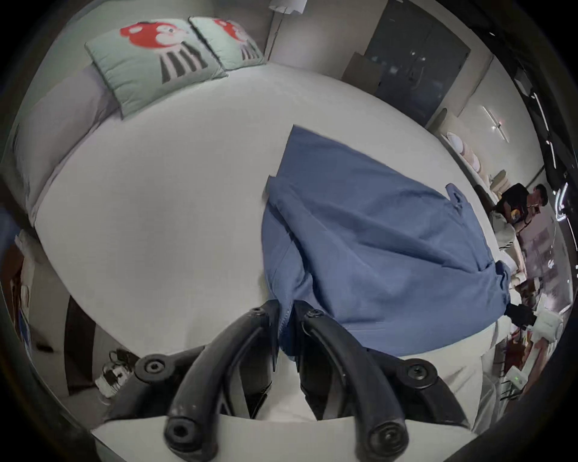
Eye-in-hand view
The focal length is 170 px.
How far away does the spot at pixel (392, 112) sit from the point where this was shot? 72.0 centimetres
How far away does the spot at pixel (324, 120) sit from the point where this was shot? 32.9 centimetres
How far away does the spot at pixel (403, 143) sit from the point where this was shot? 42.0 centimetres
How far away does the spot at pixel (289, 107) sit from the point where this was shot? 33.0 centimetres
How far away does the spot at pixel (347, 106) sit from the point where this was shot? 46.0 centimetres
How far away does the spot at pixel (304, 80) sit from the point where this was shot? 57.2 centimetres
